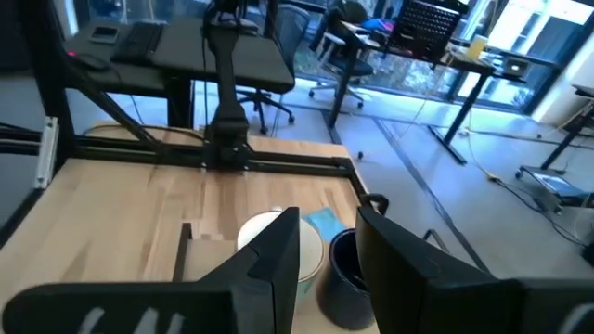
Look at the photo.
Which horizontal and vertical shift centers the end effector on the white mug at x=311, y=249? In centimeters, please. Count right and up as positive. (-0.2, -13.7)
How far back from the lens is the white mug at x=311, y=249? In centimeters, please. 31.8
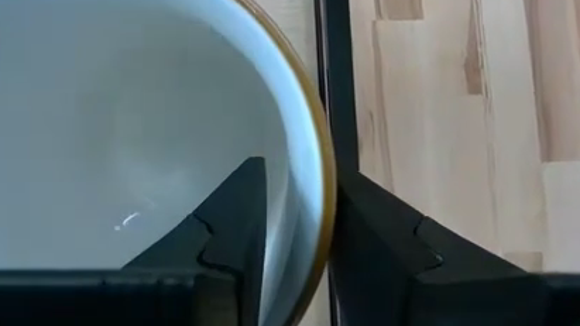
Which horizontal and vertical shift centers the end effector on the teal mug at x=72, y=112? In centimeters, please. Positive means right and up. (-5.9, 1.2)
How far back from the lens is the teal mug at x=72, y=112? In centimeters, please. 12.0
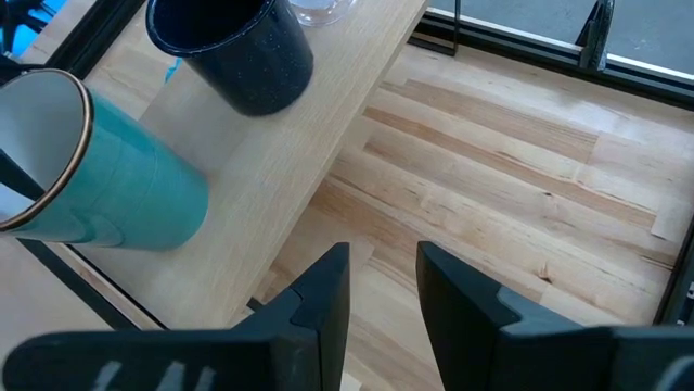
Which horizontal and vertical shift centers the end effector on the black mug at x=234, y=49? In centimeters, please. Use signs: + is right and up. (-8.6, 6.5)
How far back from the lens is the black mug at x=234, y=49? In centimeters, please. 22.1
